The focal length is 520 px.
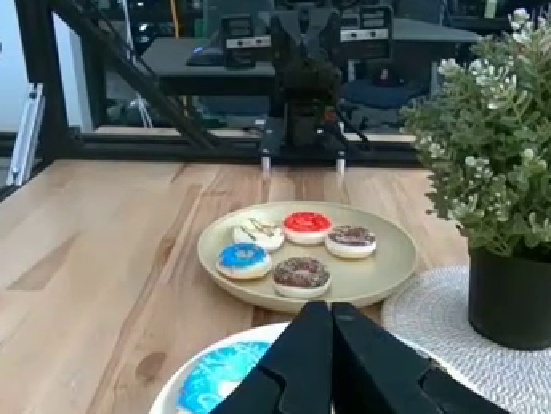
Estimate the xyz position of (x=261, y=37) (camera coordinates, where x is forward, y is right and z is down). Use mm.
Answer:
(572, -15, -182)

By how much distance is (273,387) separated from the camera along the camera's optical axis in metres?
0.07

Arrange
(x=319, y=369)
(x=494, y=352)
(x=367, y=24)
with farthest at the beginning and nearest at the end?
(x=367, y=24)
(x=494, y=352)
(x=319, y=369)

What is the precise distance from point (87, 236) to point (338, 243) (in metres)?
0.26

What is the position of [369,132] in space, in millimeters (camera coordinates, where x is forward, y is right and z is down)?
(890, 159, -126)

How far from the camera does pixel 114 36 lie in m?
0.77

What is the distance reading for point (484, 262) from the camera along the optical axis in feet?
1.13

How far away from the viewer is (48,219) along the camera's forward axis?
58.5 cm

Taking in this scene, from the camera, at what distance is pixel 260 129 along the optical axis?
0.87 m

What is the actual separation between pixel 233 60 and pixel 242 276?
0.26m

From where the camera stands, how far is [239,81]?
116.0 cm

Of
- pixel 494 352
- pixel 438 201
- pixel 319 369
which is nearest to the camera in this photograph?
pixel 319 369

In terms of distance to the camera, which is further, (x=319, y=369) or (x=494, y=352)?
(x=494, y=352)

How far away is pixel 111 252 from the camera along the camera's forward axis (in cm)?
51.3

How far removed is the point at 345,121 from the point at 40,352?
56.0 centimetres

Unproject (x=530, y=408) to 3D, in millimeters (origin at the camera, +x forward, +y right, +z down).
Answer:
(315, 159, 125)

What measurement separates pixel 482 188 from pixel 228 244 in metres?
0.27

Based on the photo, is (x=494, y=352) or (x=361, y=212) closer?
(x=494, y=352)

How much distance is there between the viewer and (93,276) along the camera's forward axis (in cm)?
46.7

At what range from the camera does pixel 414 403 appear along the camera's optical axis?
0.204 feet

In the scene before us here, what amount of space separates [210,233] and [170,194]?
179 millimetres

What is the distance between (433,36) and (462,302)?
101.3 cm

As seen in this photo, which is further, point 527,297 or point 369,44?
point 369,44
